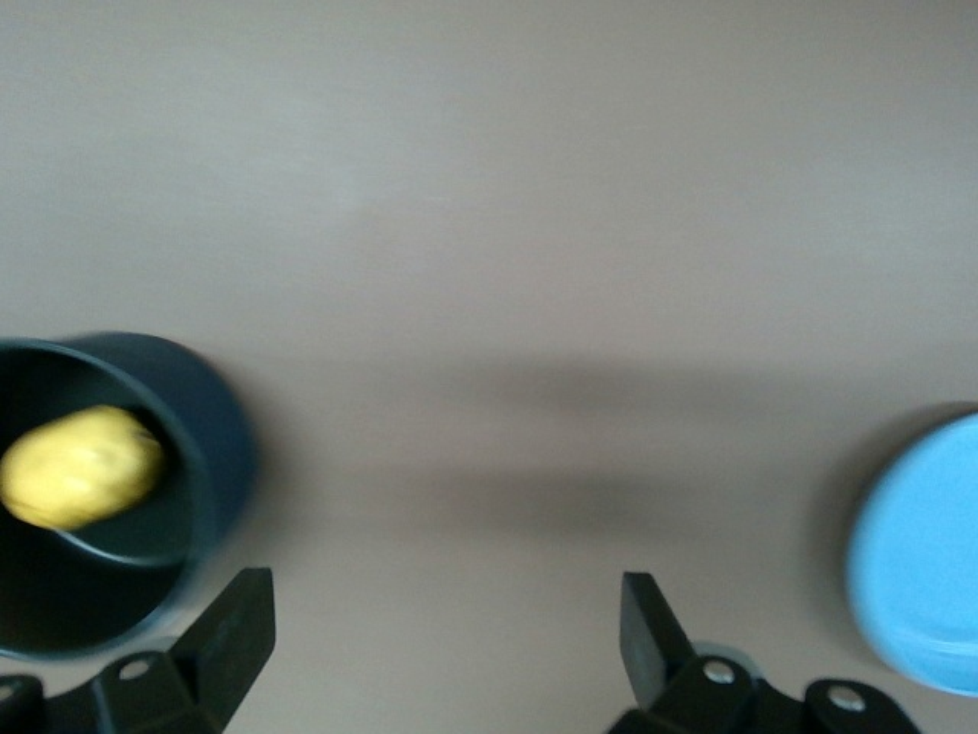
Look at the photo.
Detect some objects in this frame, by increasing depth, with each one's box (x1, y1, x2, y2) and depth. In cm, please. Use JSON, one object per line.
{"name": "yellow potato", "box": [0, 405, 164, 531], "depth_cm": 32.9}
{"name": "dark blue cup", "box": [0, 332, 258, 659], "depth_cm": 35.4}
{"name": "light blue lid", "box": [847, 414, 978, 696], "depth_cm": 38.8}

